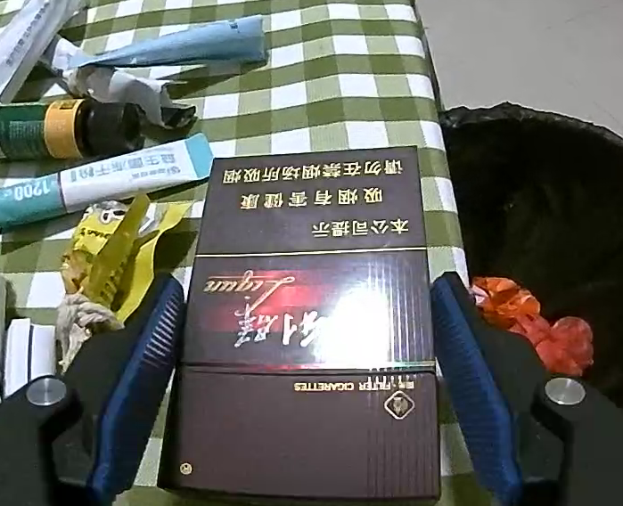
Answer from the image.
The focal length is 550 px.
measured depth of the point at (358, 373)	11 centimetres.
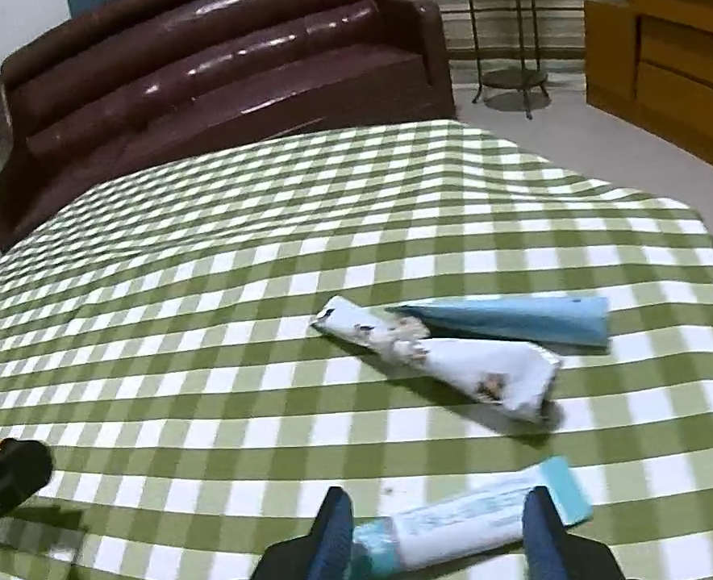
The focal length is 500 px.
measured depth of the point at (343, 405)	18 centimetres.
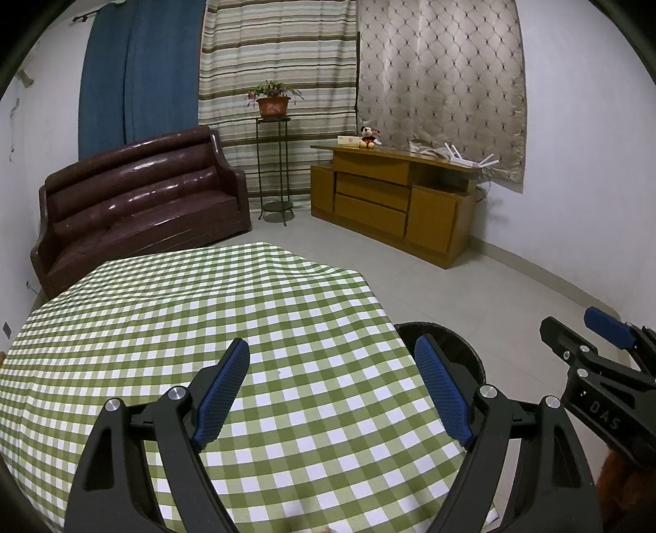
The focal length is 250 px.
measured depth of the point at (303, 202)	236 centimetres.
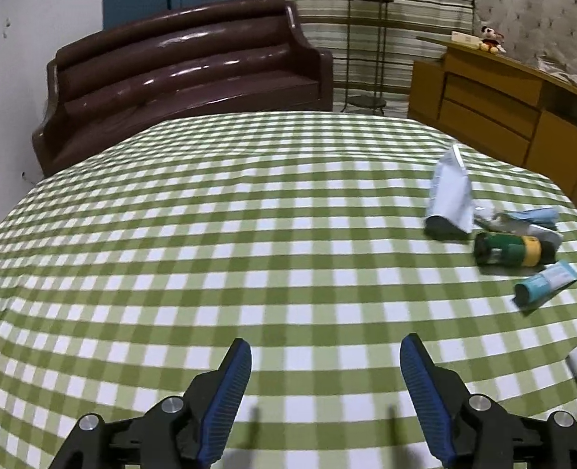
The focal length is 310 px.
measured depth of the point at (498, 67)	114 centimetres.
